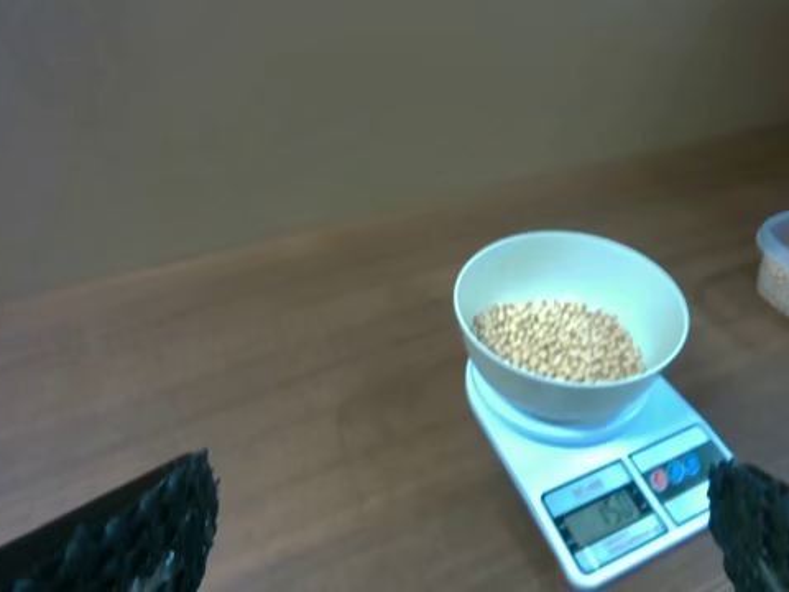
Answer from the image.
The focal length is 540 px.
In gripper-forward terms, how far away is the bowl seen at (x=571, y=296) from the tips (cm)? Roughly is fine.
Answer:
Projected onto the approach axis, the distance from the fingertips to the bowl seen at (x=571, y=296) comes to 35 centimetres.
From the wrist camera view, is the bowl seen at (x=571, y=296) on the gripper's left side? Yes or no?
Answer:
No
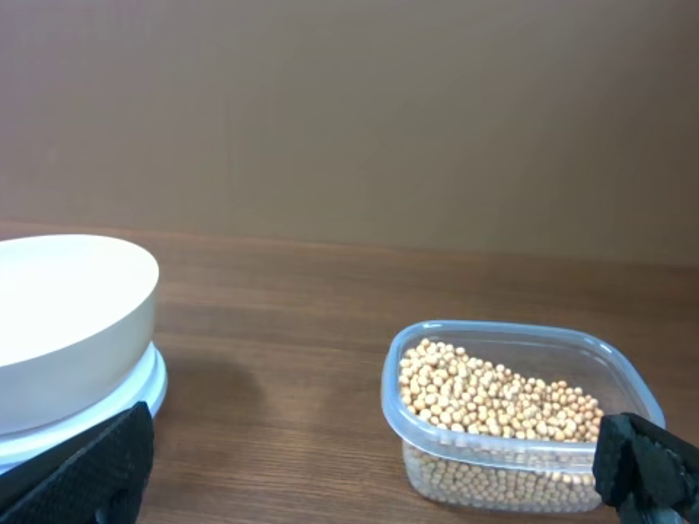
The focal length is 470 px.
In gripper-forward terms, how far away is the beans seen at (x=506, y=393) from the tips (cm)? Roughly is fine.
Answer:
Projected onto the approach axis, the distance from the fingertips to the beans seen at (x=506, y=393) comes to 18 centimetres.
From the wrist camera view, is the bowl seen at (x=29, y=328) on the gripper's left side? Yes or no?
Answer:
Yes
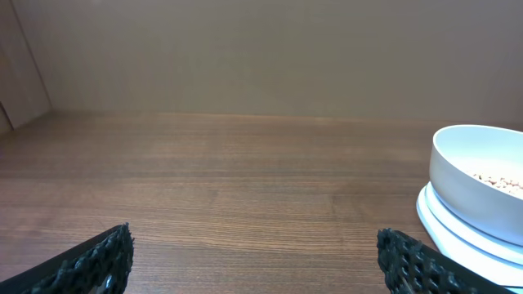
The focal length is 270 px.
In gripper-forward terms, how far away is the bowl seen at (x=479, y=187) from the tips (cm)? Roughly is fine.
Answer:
Projected onto the approach axis, the distance from the fingertips to the bowl seen at (x=479, y=187) comes to 13 centimetres.
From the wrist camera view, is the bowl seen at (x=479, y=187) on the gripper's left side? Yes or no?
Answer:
No
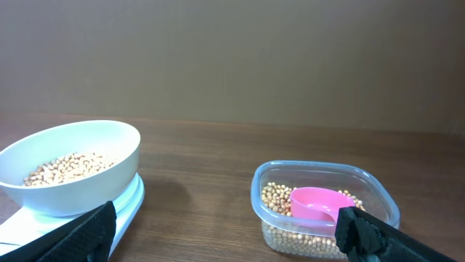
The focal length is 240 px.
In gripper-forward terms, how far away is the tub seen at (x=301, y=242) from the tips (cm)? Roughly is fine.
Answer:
Projected onto the approach axis, the distance from the fingertips to the tub seen at (x=301, y=242) comes to 11 centimetres.
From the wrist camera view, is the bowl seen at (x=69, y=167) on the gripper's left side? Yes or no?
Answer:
Yes
